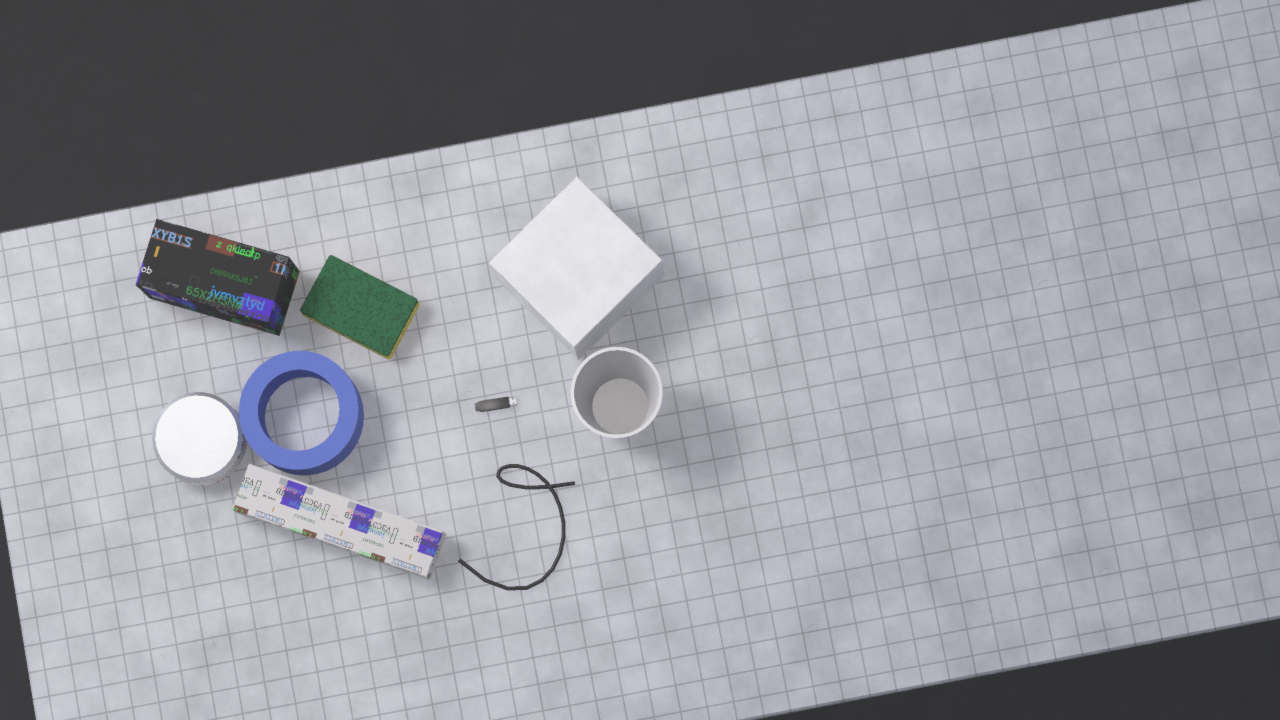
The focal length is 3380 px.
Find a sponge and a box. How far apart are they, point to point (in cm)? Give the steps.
Sponge: pixel (360, 307), depth: about 316.7 cm
Box: pixel (217, 277), depth: about 312.2 cm
Difference in the image plane: about 13.1 cm
Depth difference = 316.7 - 312.2 = 4.5 cm
Distance = sqrt(difference in the image plane^2 + depth difference^2) = sqrt(13.1^2 + 4.5^2) = 13.9 cm
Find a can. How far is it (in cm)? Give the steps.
Location: (199, 438)
Edge pixels: (184, 394), (211, 483)
Apparent size = sqrt((211 - 184)^2 + (483 - 394)^2) = 93 px
Real size: about 8.7 cm
Depth = focal length * real size / apparent size = 3380 * 8.7 / 93 = 316.2 cm
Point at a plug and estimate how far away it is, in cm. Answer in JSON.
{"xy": [495, 404], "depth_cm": 317.0}
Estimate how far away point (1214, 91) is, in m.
3.199
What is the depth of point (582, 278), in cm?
310.7
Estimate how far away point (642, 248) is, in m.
3.110
